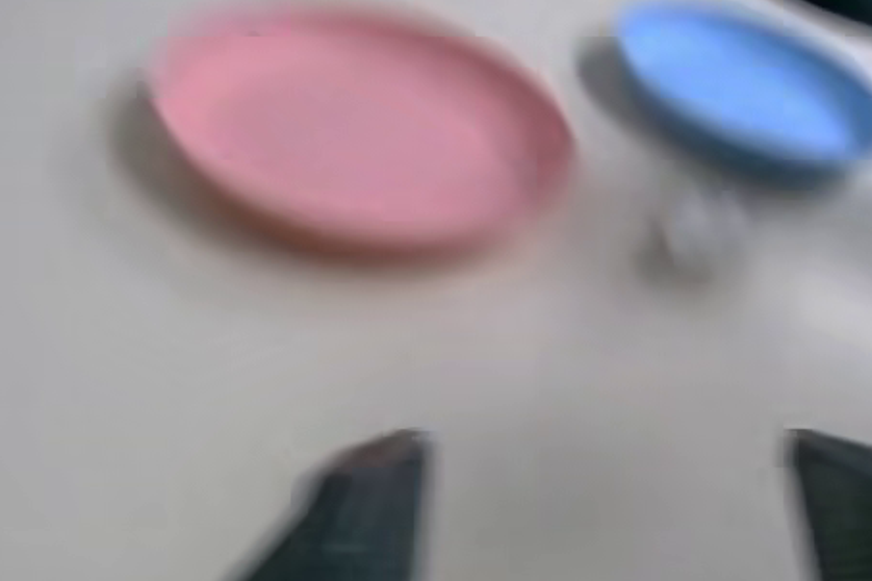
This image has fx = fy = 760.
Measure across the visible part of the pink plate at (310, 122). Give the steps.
True span ≈ 18.6 cm
Edges: (157, 104), (572, 154)
Span in pixels = sqrt((572 - 157)^2 + (154 - 104)^2) = 418 px
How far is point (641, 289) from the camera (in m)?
0.35
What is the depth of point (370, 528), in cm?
7.3
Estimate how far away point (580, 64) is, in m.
0.49
